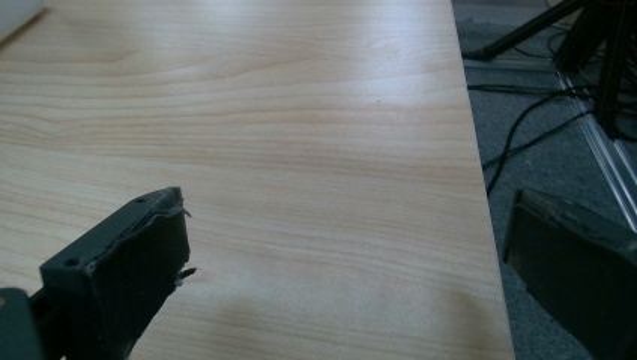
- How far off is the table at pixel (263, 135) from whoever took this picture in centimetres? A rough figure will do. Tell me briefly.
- Close to 15 centimetres.
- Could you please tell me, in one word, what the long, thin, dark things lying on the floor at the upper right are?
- Cables
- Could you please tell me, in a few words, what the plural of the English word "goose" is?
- The plural is "geese"
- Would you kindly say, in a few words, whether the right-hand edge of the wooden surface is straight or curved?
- It is straight
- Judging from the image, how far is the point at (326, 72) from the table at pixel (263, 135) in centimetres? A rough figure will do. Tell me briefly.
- Roughly 6 centimetres.
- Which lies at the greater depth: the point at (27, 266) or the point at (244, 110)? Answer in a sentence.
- I think the point at (244, 110).
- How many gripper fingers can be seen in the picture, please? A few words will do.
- Two gripper fingers
